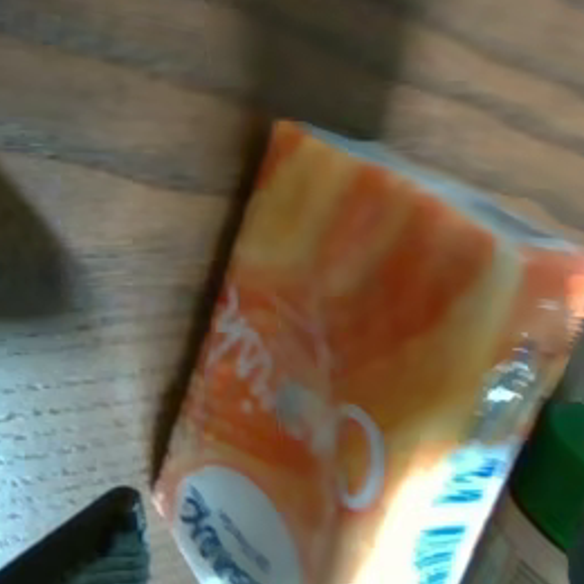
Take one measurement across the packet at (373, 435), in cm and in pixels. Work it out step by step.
Physical size: about 5.1 cm
Endpoints: (200, 355), (498, 493)
Apparent size = sqrt((498 - 200)^2 + (493 - 355)^2) = 328 px
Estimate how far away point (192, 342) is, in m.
0.124
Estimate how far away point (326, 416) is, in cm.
9.6
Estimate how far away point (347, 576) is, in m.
0.091
